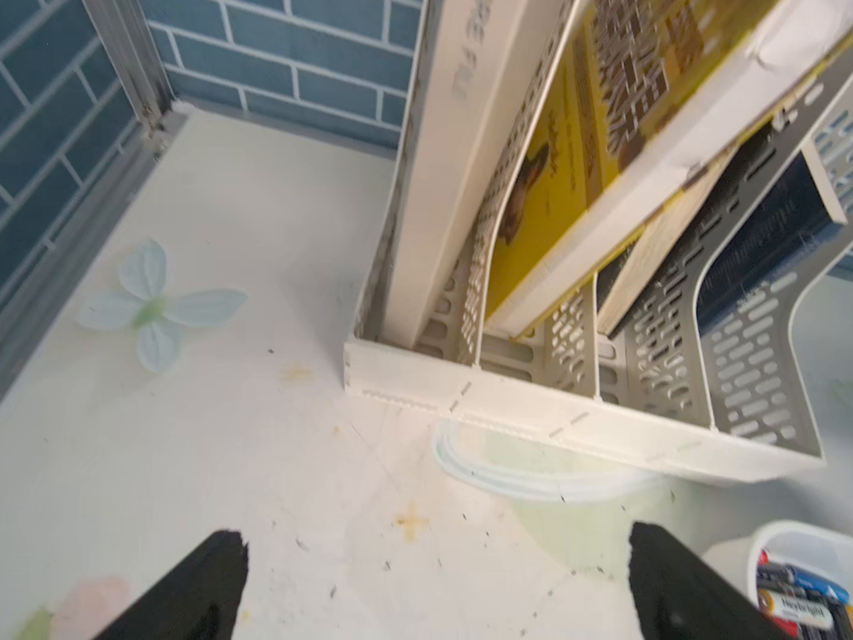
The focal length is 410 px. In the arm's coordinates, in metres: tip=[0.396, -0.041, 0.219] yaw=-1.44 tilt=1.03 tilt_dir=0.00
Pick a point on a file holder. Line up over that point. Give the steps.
File holder: pixel (456, 103)
Going straight down, the gripper lands at: (371, 551)
Offset right in the image ≈ 0.000 m
Offset up in the image ≈ 0.107 m
Image right, in the arm's axes = (cos(yaw), sin(yaw)) = (cos(-1.44), sin(-1.44)) = (0.130, -0.991)
Image up, in the arm's axes = (-sin(yaw), cos(yaw)) = (0.991, 0.130)
Move = offset right × image right + offset up × image up = 0.000 × (0.130, -0.991) + 0.107 × (0.991, 0.130) = (0.106, 0.014) m
Target = tip + move = (0.396, -0.041) + (0.106, 0.014) = (0.502, -0.027) m
Distance to move = √(0.106² + 0.014²) = 0.107 m
Lined up to begin with (within 0.02 m)? 0.107 ≥ 0.02, so no
